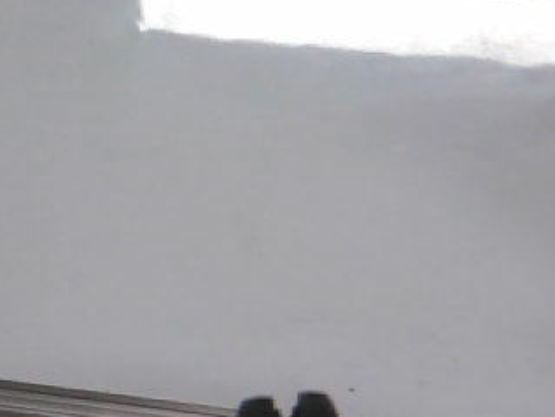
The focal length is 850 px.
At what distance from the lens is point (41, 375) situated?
0.896 feet

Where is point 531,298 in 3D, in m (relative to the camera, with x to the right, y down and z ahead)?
(0.084, 0.030, 0.283)

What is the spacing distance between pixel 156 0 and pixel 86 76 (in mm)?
38

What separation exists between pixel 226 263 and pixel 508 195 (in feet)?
0.327

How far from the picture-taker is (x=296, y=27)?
31.3 centimetres

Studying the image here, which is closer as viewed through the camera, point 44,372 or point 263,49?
point 44,372

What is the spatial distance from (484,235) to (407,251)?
1.06 inches

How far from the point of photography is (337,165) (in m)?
0.297

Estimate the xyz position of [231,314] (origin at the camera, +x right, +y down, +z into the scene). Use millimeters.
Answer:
(-15, 35, 280)

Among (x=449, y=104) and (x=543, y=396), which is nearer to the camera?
(x=543, y=396)

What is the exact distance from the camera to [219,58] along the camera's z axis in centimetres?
30.8

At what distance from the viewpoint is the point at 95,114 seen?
0.300 metres

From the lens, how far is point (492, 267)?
28.7 cm

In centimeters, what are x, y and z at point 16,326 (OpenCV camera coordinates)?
(-8.4, 3.8, 27.8)

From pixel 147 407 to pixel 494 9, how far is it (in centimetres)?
18.8

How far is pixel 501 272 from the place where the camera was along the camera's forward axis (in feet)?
0.939

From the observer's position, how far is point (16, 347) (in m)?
0.276

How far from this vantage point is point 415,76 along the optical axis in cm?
30.8

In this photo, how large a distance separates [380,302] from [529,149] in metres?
0.077

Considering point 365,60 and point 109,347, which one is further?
point 365,60

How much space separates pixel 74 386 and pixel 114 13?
133 millimetres
